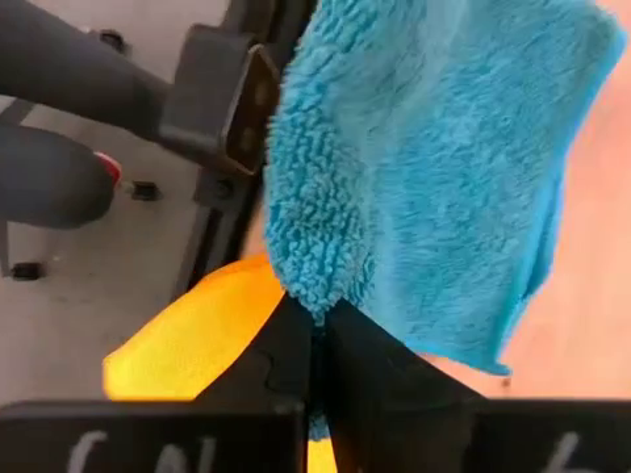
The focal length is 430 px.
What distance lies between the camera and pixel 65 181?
1.605 feet

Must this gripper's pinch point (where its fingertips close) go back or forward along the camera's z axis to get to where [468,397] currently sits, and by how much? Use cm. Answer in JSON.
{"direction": "back", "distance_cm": 5.0}

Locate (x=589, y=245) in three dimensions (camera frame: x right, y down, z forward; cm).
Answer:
(11.2, 0.4, 18.3)

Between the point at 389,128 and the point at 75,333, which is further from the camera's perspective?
the point at 75,333

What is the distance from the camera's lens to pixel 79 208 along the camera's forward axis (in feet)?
1.66

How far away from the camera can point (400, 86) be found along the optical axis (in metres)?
0.12

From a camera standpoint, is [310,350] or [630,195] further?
[630,195]

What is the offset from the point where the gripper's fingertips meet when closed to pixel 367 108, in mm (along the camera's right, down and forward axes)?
(12, -53, 5)

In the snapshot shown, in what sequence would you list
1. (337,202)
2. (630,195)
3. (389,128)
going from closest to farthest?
(337,202)
(389,128)
(630,195)

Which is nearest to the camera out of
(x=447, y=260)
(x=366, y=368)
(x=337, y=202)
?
(x=366, y=368)

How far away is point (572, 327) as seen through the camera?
0.18 metres

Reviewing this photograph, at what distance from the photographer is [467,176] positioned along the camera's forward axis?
0.15 m

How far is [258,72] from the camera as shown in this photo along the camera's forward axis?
149 mm

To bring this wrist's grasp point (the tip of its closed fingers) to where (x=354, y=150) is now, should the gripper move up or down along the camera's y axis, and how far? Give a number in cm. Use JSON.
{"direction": "up", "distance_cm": 4.1}

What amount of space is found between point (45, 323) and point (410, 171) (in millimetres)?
1020

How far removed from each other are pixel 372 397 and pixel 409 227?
81 millimetres

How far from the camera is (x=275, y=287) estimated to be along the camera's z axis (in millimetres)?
177

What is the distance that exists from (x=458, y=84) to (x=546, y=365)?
123 mm

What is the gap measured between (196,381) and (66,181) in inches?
16.84

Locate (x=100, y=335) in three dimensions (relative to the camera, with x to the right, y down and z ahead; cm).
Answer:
(-47.0, 21.7, 89.0)

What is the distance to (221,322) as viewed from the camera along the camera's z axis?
17.5cm

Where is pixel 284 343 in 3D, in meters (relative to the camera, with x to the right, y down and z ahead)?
(-0.005, 0.019, 0.074)

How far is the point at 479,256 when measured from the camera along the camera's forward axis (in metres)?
0.15

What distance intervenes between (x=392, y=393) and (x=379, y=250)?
0.07 meters

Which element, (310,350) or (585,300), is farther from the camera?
(585,300)

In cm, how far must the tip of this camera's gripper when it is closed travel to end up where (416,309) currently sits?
5.2

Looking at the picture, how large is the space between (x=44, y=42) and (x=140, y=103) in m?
0.13
